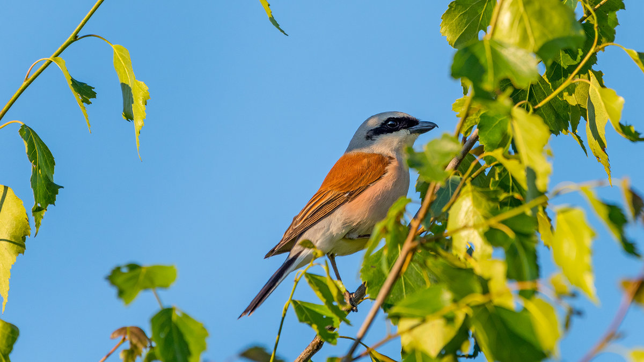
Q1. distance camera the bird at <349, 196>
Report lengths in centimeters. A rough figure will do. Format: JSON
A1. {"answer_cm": 56}

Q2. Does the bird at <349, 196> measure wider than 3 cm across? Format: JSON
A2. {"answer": true}

